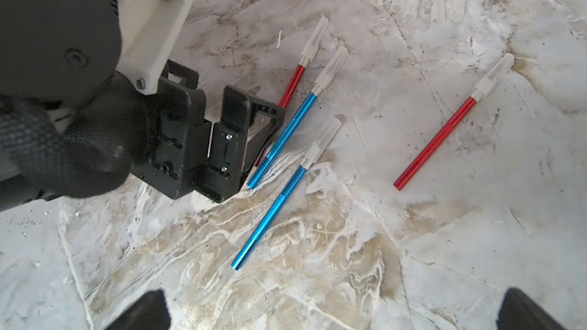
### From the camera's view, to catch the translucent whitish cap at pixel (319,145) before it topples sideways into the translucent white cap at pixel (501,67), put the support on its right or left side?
right

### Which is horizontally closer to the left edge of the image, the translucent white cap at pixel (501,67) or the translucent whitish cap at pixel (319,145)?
the translucent whitish cap

